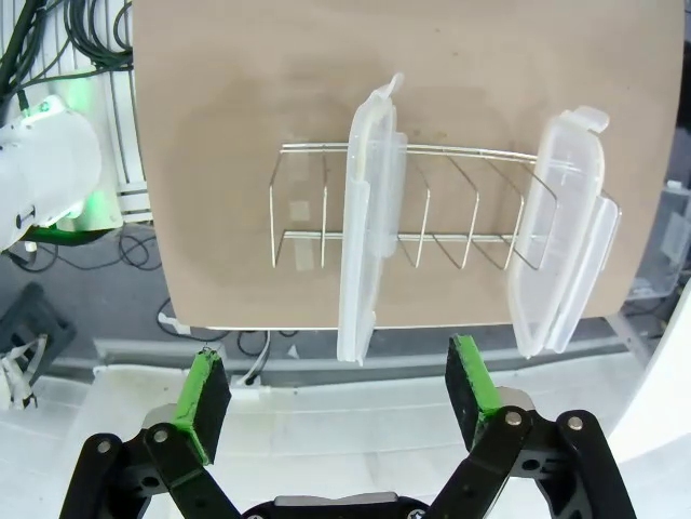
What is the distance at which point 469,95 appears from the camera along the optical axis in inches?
12.79

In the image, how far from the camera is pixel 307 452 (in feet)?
4.49

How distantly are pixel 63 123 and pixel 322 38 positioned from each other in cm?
36.2

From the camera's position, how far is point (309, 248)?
0.40m

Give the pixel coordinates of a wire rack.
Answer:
[432, 207]

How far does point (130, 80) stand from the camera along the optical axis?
41.3 centimetres

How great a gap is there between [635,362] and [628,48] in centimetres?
204.8

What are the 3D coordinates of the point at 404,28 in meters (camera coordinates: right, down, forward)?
(0.050, -0.208, 0.293)

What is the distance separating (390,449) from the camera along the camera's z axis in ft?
4.54

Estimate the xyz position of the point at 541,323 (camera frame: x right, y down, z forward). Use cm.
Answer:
(14.8, 4.2, 27.1)

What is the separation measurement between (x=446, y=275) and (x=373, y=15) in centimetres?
27.3

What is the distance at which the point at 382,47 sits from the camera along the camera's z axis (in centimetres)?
30.2

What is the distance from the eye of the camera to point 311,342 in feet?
5.30

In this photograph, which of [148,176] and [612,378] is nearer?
[148,176]

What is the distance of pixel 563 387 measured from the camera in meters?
1.60

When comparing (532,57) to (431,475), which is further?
(431,475)

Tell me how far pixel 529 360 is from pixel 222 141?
1796 mm

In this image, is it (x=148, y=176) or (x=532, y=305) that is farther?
(x=148, y=176)
